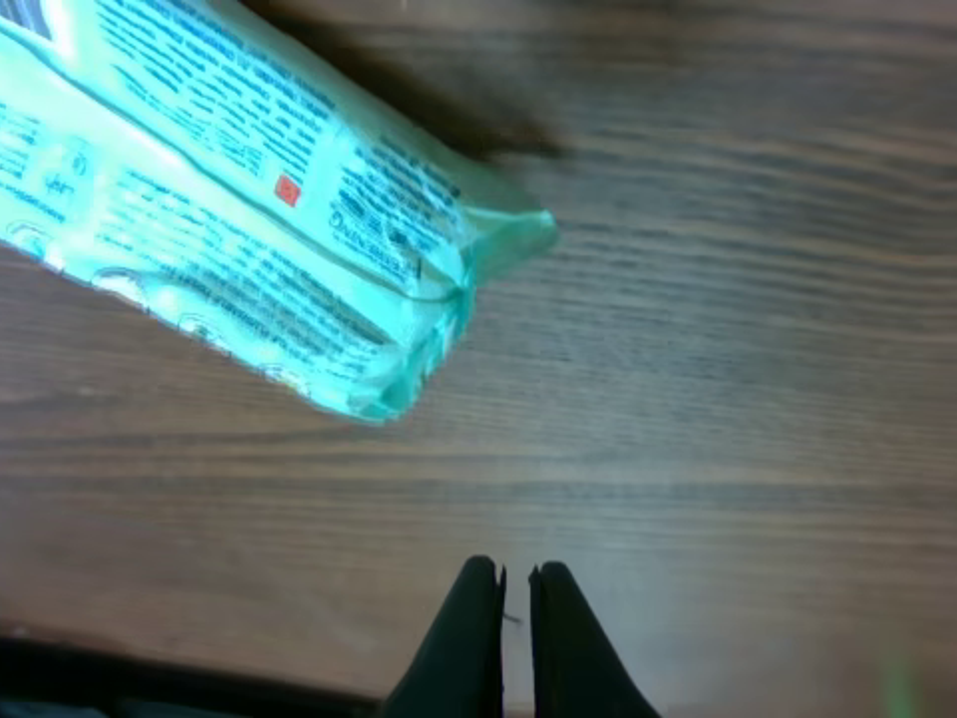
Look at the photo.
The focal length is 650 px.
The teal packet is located 10.7 cm from the end effector's fingertips.
